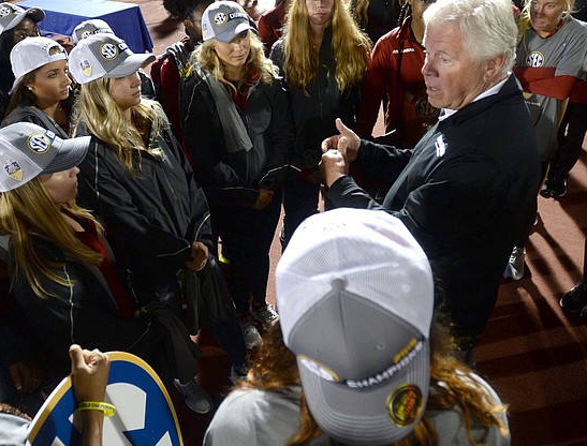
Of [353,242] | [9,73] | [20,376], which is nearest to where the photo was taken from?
[353,242]

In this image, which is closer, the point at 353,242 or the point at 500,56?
the point at 353,242

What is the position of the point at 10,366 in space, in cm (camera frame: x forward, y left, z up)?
(202, 117, -59)

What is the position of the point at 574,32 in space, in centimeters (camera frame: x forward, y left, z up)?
(316, -193, 131)

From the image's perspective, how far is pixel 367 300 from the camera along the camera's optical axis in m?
0.88

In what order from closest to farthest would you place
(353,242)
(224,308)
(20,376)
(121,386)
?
(353,242), (121,386), (20,376), (224,308)

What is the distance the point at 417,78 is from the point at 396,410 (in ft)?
8.09

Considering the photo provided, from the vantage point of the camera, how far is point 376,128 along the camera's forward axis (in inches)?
223

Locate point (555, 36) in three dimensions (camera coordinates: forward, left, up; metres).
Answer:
(3.20, -1.82, 1.29)

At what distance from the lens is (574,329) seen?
3.21 m

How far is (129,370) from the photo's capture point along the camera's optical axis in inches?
64.7

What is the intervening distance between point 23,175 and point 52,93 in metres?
1.29

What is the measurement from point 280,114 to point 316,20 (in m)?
0.68

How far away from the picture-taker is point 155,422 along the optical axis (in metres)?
1.79

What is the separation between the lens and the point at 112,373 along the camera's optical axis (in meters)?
1.58

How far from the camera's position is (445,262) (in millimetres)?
1818

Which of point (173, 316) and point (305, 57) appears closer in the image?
point (173, 316)

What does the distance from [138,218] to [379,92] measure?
1.79m

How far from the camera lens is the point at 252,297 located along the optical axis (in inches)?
137

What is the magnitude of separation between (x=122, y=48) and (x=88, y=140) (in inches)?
27.3

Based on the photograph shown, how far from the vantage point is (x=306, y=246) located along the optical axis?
93 cm

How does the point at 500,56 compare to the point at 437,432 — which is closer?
the point at 437,432

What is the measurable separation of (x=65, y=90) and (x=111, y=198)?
115 cm
